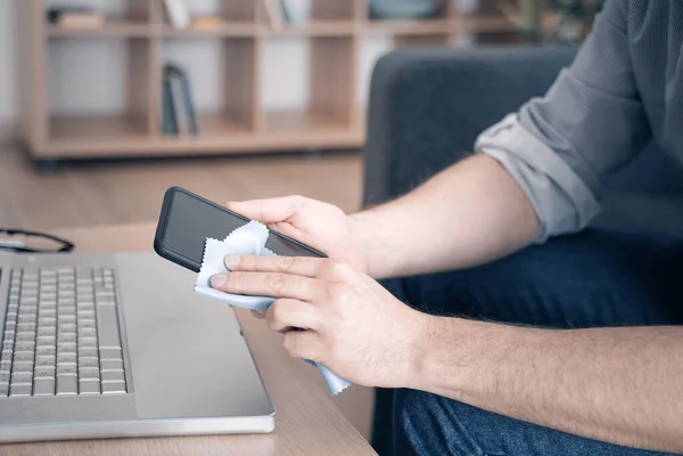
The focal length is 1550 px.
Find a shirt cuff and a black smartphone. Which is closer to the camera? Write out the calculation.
Shirt cuff: pixel (541, 178), depth ≈ 174.6 cm
Black smartphone: pixel (206, 224), depth ≈ 130.8 cm
Depths: 130.8 < 174.6
Closer: black smartphone
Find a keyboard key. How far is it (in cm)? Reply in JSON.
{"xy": [107, 326], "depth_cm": 141.6}
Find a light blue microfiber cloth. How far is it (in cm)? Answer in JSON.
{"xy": [217, 265], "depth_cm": 129.3}
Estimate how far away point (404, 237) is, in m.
1.627
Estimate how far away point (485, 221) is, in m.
1.699
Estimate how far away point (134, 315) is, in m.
1.464
